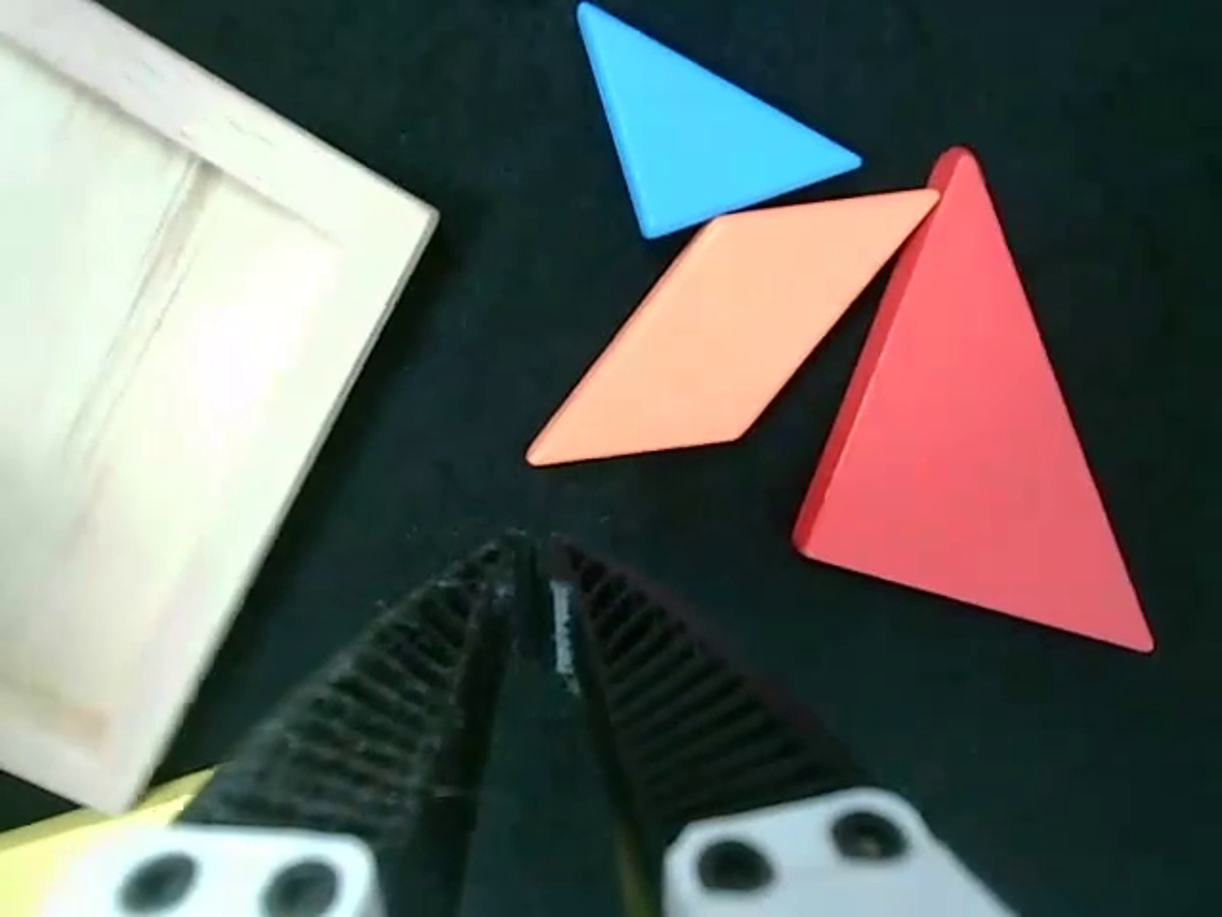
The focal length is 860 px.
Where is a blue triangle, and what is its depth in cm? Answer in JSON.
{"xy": [699, 136], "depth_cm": 13.5}
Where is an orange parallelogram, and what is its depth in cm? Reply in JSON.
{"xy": [737, 323], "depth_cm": 14.1}
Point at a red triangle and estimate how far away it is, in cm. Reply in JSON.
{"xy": [963, 419], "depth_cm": 14.9}
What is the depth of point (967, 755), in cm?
16.9
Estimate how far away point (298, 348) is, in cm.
14.3
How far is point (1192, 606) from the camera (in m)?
0.163
